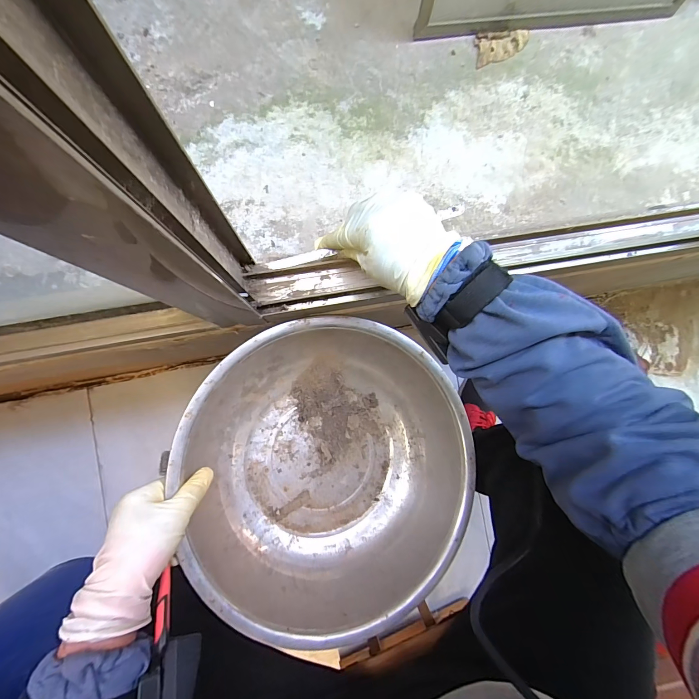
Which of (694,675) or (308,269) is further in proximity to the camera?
(308,269)

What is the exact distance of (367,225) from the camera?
290 millimetres

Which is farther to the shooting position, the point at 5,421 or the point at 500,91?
the point at 500,91

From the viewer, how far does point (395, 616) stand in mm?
368

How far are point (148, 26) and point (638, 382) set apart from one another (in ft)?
3.64

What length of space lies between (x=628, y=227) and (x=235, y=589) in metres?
0.63

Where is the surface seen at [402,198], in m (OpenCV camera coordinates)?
(0.051, -0.145, 0.320)

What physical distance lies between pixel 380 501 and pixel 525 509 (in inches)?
7.37

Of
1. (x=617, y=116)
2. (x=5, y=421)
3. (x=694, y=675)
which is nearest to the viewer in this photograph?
(x=694, y=675)

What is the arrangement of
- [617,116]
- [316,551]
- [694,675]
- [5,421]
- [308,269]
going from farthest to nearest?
[617,116] → [5,421] → [316,551] → [308,269] → [694,675]

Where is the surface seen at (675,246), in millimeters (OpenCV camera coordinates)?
(414, -130, 423)

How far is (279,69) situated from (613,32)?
849 millimetres

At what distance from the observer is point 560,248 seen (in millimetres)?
412

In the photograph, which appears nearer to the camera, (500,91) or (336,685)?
(336,685)

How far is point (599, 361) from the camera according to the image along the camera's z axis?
0.25 m

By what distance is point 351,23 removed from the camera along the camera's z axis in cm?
78.6

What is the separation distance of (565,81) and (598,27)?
0.548 ft

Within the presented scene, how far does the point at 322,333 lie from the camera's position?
429 mm

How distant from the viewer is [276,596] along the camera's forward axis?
14.80 inches

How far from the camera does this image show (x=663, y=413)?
0.744 feet

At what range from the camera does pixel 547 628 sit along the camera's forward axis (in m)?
0.36

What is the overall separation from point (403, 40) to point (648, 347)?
93.7 centimetres

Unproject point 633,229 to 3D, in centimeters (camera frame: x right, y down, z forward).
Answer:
(35.9, -15.2, 42.1)
